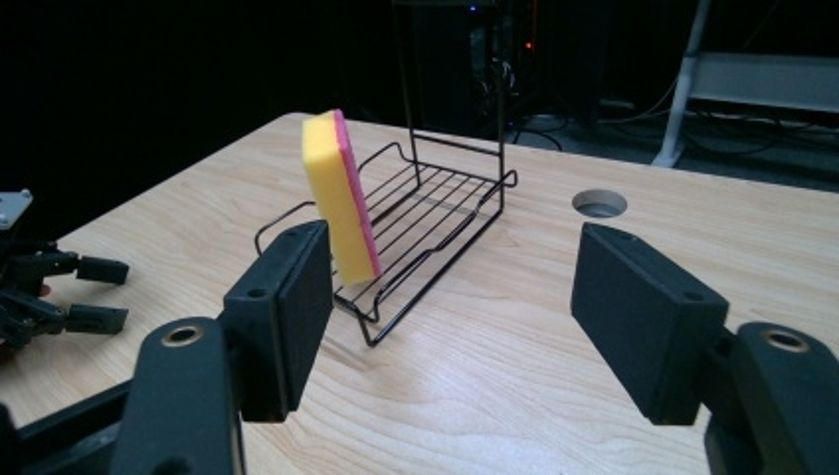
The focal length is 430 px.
teleop here, will the sponge located at column 327, row 149 fit between the pads at 4 centimeters open? True or false?
Answer:
True
What's the span of the sponge located at column 327, row 149 along its longest direction (centimeters)?
Answer:
12.2
